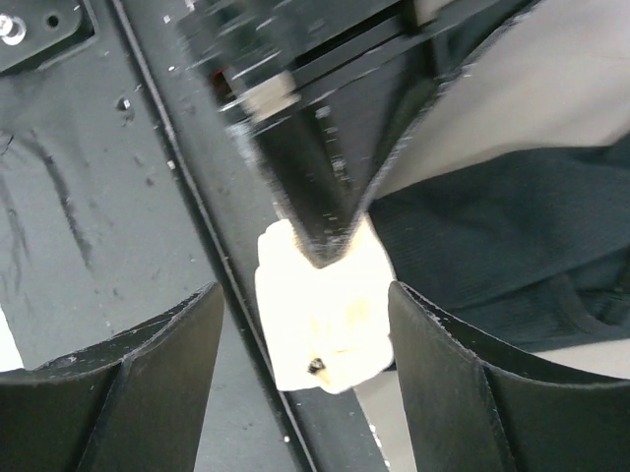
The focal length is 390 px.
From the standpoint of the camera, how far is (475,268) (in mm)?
177

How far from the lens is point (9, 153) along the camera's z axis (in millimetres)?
199

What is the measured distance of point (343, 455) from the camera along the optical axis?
195 mm

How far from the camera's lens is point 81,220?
19.7 centimetres

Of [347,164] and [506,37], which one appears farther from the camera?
[506,37]

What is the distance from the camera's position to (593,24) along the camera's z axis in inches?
6.90

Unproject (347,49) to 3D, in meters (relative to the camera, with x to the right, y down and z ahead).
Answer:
(0.008, -0.046, 0.092)

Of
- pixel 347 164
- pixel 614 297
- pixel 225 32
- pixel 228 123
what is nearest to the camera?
pixel 225 32

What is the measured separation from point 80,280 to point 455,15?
0.660 feet

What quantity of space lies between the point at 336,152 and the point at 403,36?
1.55 inches

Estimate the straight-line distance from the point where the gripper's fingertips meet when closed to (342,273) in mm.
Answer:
18

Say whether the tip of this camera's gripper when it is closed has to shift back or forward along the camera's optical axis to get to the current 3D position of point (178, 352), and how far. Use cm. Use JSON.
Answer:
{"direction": "back", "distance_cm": 5.2}

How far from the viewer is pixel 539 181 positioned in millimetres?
168

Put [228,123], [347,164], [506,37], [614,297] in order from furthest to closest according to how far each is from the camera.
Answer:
[506,37]
[614,297]
[347,164]
[228,123]

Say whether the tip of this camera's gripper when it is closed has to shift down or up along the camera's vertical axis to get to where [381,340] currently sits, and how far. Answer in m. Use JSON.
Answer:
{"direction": "down", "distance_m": 0.022}

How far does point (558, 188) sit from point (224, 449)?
7.82 inches

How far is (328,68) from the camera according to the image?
9.3 cm

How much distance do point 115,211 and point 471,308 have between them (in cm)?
18.2

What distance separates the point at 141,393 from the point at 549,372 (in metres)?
0.078

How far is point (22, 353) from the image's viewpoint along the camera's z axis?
19.8 cm

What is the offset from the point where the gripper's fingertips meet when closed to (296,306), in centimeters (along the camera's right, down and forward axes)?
(-0.4, 0.7, 0.7)

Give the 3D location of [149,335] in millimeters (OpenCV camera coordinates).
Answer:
(-40, 23, 92)

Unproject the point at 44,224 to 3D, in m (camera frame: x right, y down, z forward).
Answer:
(-0.140, -0.008, 0.198)

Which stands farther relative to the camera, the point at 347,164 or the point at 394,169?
the point at 394,169

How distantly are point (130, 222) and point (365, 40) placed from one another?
0.505ft

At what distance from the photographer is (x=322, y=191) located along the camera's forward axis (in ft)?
0.434

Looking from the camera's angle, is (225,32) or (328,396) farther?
(328,396)
